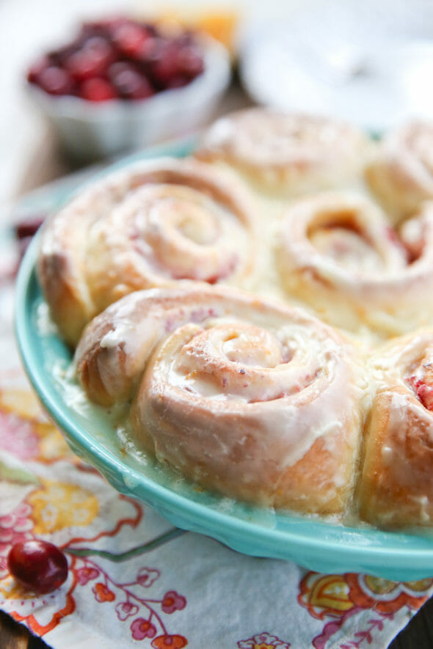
Input: Which is closer: the red cranberry at pixel (37, 565), the bowl of cranberry at pixel (128, 86)?
Output: In this photo, of the red cranberry at pixel (37, 565) and the bowl of cranberry at pixel (128, 86), the one closer to the camera is the red cranberry.
Input: So how far is the red cranberry at pixel (37, 565) from the bowl of cranberry at pixel (128, 86)? A rough figure will do.
Output: Between the red cranberry at pixel (37, 565) and the bowl of cranberry at pixel (128, 86), the distance is 0.27 metres.
Input: I'd like to know the distance between the white ceramic bowl at pixel (136, 114) and the baked sweet roll at pixel (232, 392). A rough figure will do.
Output: Taking depth into account, the white ceramic bowl at pixel (136, 114) and the baked sweet roll at pixel (232, 392) are 0.23 metres apart.
